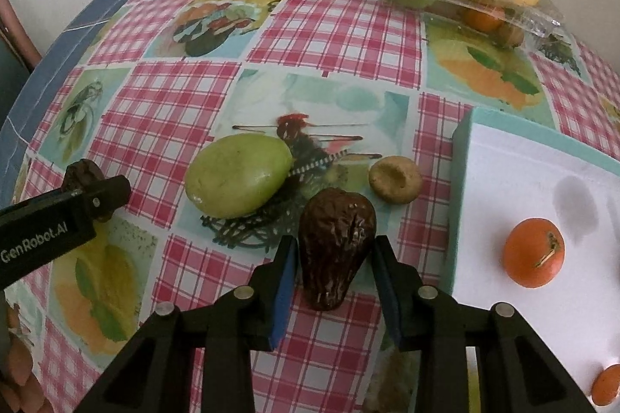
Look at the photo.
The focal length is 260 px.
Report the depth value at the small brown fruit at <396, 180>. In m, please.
About 0.119m
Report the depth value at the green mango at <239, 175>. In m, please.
About 0.109m
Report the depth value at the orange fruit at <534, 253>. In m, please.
About 0.091m
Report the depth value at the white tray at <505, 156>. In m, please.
About 0.137m
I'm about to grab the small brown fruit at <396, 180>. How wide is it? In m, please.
About 0.024m
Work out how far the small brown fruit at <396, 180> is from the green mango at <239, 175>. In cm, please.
About 7.0cm
